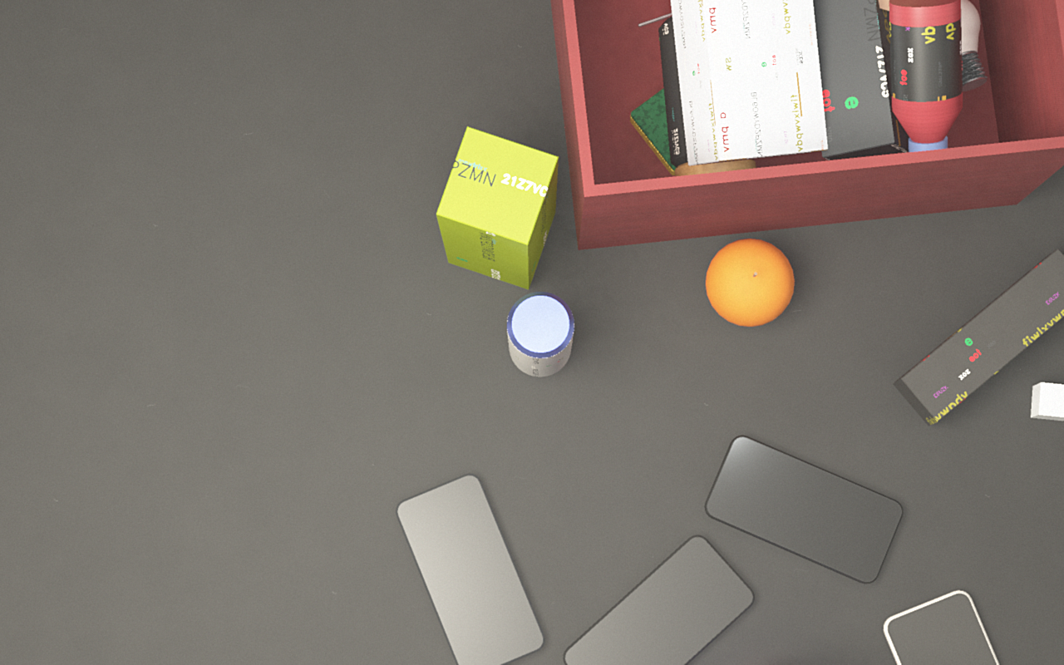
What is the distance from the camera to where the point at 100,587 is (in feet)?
5.388

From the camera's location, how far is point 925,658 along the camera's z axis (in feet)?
5.330

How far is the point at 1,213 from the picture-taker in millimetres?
1687

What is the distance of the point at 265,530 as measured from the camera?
1.649 metres

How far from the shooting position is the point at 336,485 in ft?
5.426

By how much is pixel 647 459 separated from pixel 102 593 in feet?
1.546

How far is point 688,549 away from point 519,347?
0.796 feet

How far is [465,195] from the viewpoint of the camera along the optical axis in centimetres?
147.4

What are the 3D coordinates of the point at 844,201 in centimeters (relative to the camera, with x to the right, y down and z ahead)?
(25.3, -10.6, 159.0)

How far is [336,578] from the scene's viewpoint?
64.68 inches

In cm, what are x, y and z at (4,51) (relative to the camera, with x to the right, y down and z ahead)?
(-46.0, -24.5, 170.7)

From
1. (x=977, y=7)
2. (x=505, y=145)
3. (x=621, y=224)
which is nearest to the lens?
(x=505, y=145)

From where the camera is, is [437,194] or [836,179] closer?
[836,179]

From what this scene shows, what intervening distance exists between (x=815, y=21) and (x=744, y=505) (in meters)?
0.405

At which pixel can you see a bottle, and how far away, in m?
(926, 69), 1.489 m

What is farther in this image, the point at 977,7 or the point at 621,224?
the point at 977,7

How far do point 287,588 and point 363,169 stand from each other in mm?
365

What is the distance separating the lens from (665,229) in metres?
1.627
